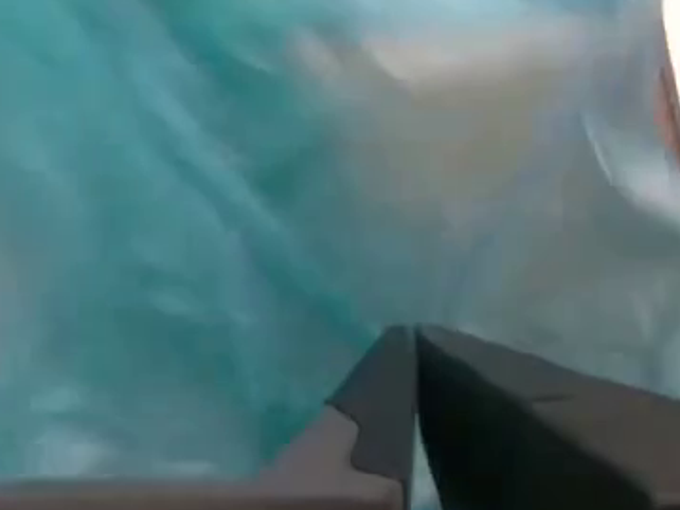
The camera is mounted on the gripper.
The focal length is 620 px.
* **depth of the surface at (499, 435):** 6.6 cm
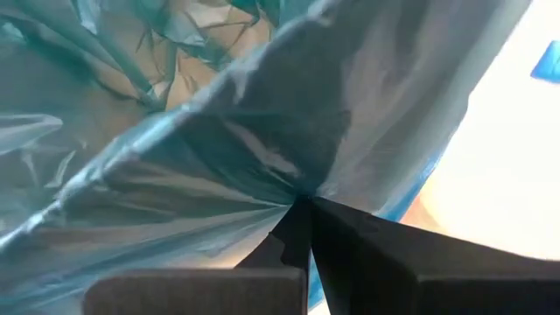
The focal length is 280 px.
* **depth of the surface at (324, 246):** 7.1 cm
